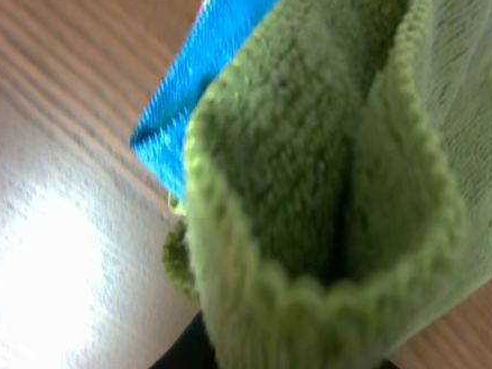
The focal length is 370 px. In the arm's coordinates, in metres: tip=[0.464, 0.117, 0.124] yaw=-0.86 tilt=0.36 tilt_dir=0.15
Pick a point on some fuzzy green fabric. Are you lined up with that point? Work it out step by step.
Fuzzy green fabric: at (351, 172)
Spot straight below the gripper: (221, 190)
Offset right in the image ≈ 0.016 m
Offset up in the image ≈ 0.035 m
Image right, in the arm's axes = (cos(yaw), sin(yaw)) = (cos(-0.86), sin(-0.86)) = (0.652, -0.758)
Image up, in the arm's axes = (-sin(yaw), cos(yaw)) = (0.758, 0.652)
Move = offset right × image right + offset up × image up = 0.016 × (0.652, -0.758) + 0.035 × (0.758, 0.652) = (0.037, 0.011) m
Target = tip + move = (0.464, 0.117) + (0.037, 0.011) = (0.501, 0.128) m
Length of the move = √(0.037² + 0.011²) = 0.039 m
Lined up (within 0.02 m)? 0.039 ≥ 0.02, so no
